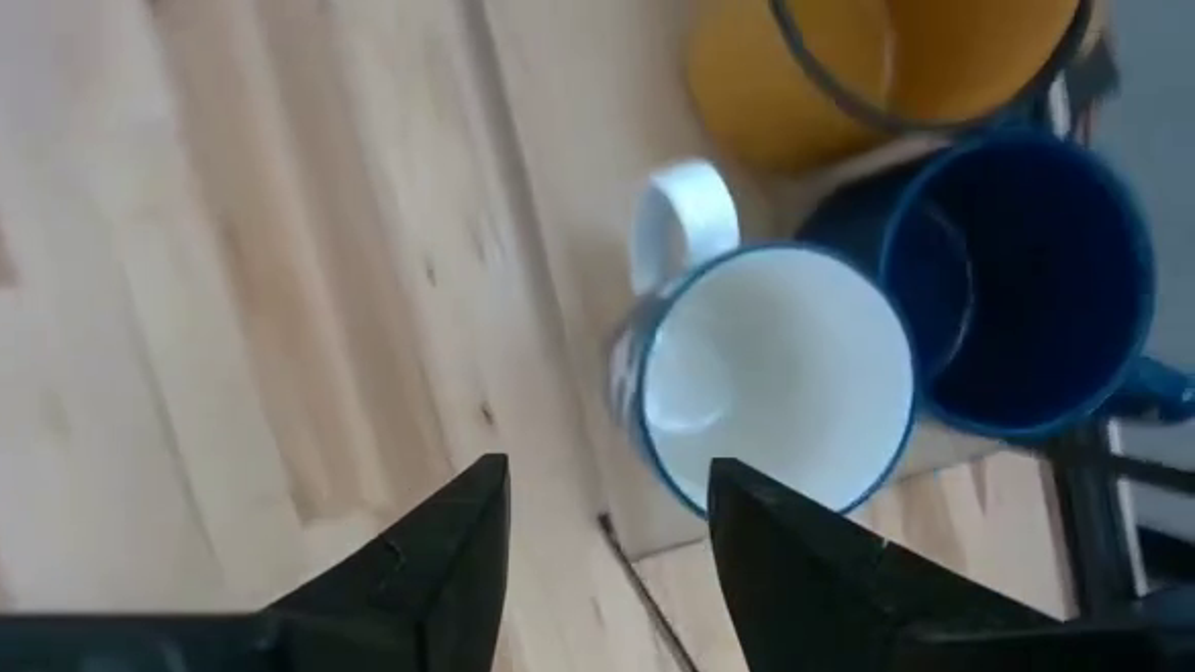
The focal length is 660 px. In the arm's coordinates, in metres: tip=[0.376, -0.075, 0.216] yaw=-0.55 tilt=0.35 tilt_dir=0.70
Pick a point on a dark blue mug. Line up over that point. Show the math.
Dark blue mug: pixel (1022, 286)
Going straight down, the gripper lands at: (519, 396)
Gap right in the image ≈ 0.191 m
Gap up in the image ≈ 0.049 m
Image right, in the arm's axes = (cos(yaw), sin(yaw)) = (cos(-0.55), sin(-0.55)) = (0.853, -0.523)
Image up, in the arm's axes = (-sin(yaw), cos(yaw)) = (0.523, 0.853)
Move = gap right × image right + gap up × image up = 0.191 × (0.853, -0.523) + 0.049 × (0.523, 0.853) = (0.189, -0.058) m
New position = tip + move = (0.376, -0.075) + (0.189, -0.058) = (0.565, -0.133) m
Distance to move = √(0.189² + (-0.058)²) = 0.198 m
Lined up to begin with (within 0.02 m)? 0.198 ≥ 0.02, so no
